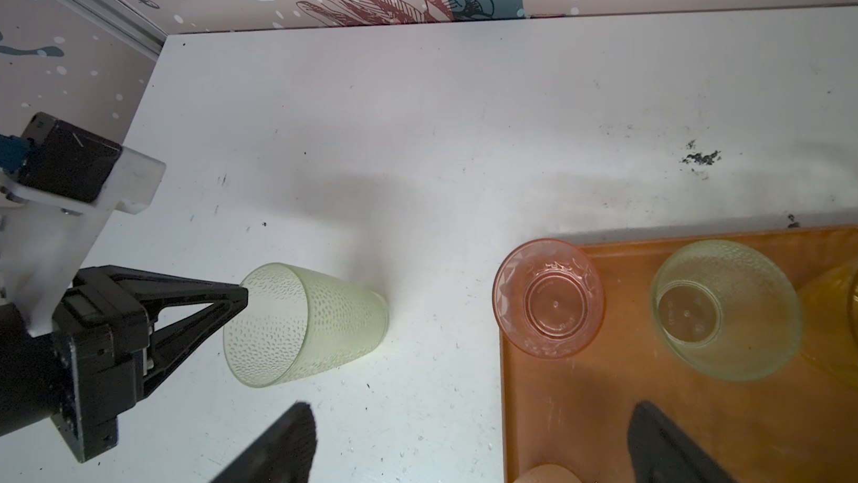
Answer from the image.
which direction does the tall frosted cream tumbler seen at (312, 321) need to be dragged to reach the orange-brown tray seen at (808, 442), right or left?
right
Should the gripper move up or down in the image if it needs to get closer to the orange-brown tray seen at (808, 442)?
down
Say whether the tall frosted cream tumbler seen at (312, 321) appears up or down from the orange-brown tray seen at (808, 442) in the image.
up
